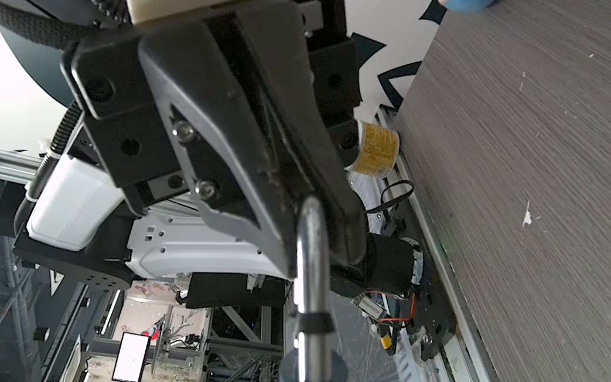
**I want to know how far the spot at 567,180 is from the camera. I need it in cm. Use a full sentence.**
The spot at 567,180 appears at a camera distance of 30.1 centimetres.

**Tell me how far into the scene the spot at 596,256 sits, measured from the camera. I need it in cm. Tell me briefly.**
The scene depth at the spot at 596,256 is 26.6 centimetres.

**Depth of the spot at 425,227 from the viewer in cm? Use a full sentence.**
The spot at 425,227 lies at roughly 47.6 centimetres from the camera.

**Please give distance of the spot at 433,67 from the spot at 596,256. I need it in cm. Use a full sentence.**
The spot at 433,67 and the spot at 596,256 are 34.9 centimetres apart.

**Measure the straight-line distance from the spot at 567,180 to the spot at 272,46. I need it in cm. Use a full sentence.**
A straight line from the spot at 567,180 to the spot at 272,46 would be 28.4 centimetres long.

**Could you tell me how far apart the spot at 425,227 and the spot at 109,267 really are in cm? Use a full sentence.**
Going straight from the spot at 425,227 to the spot at 109,267 covers 36.3 centimetres.

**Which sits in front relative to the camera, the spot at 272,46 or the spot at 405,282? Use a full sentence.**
Out of the spot at 272,46 and the spot at 405,282, closest to the camera is the spot at 272,46.

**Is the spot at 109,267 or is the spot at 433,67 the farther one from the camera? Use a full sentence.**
In this photo, of the spot at 109,267 and the spot at 433,67, the more distant one is the spot at 433,67.

